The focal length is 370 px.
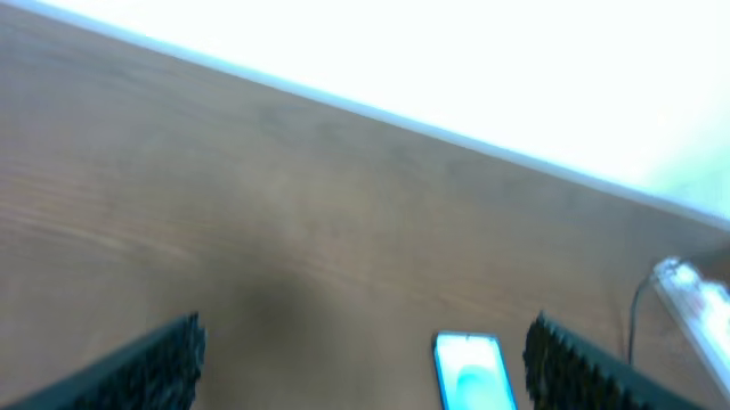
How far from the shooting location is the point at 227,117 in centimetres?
47.4

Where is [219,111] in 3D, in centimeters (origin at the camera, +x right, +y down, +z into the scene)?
(-19.2, -12.2, 47.7)

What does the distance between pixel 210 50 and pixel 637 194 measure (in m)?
0.84

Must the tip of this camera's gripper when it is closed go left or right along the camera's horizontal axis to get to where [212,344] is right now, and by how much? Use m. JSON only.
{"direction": "left", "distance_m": 0.124}

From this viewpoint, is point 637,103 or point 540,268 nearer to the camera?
point 540,268

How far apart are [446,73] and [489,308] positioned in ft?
1.18

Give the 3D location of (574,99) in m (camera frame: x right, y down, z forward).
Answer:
(0.343, -0.177, 0.612)

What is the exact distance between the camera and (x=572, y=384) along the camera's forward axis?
76 millimetres

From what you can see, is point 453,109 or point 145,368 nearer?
point 145,368

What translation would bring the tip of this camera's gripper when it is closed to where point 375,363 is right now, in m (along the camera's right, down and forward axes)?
(0.008, 0.109, 0.238)

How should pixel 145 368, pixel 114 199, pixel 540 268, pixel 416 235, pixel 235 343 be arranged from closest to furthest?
pixel 145 368
pixel 235 343
pixel 114 199
pixel 416 235
pixel 540 268

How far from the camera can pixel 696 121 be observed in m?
0.64

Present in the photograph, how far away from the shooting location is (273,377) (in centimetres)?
29.6

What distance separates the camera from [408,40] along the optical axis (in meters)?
0.54

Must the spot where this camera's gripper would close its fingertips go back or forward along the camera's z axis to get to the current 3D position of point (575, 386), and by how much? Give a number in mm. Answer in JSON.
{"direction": "back", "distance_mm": 20}

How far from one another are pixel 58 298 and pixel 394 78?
1.614ft

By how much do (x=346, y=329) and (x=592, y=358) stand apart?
0.29 meters

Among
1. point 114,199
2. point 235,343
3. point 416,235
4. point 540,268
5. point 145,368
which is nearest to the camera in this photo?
point 145,368

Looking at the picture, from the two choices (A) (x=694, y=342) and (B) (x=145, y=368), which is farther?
(A) (x=694, y=342)

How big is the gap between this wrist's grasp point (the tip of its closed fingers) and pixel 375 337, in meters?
0.27

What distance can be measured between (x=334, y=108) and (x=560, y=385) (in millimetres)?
535

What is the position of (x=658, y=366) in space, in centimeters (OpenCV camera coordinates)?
(36.2, 20.1, 45.7)

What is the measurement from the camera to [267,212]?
39.9 centimetres

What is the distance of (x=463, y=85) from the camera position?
593mm

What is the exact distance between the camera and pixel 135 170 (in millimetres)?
375

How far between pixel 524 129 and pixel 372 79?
286 millimetres

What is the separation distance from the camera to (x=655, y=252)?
63.4cm
